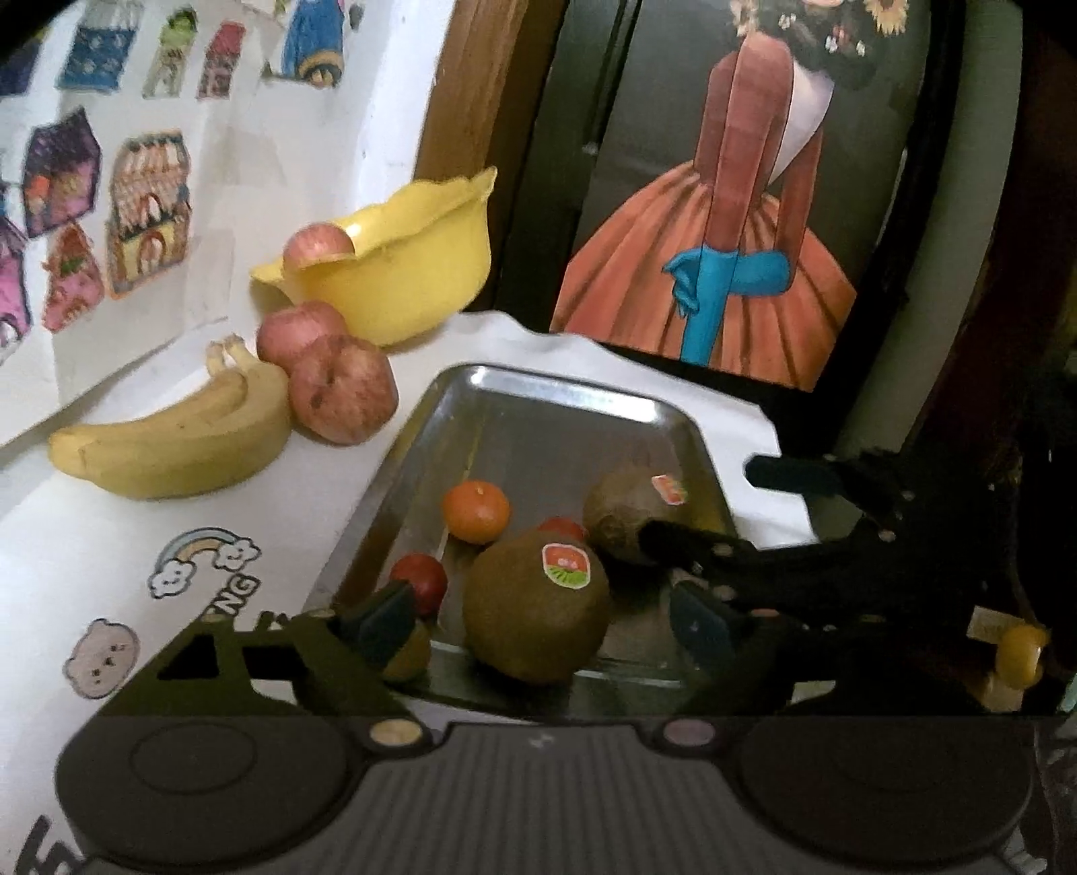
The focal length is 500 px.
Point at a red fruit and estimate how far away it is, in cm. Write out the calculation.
Location: (421, 569)
Opposite edges: (403, 556), (440, 603)
Apparent size = sqrt((440 - 403)^2 + (603 - 556)^2) = 60 px
Actual size: about 2.4 cm
Distance = focal length * actual size / apparent size = 500 * 2.4 / 60 = 20.0 cm
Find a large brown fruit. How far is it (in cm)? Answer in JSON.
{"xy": [532, 627], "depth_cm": 16.4}
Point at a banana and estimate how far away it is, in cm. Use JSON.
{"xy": [166, 463], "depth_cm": 18.9}
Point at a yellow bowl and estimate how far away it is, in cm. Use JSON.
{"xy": [421, 262], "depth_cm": 31.7}
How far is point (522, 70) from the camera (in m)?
0.452
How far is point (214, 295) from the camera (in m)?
0.311
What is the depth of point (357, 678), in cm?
7.3
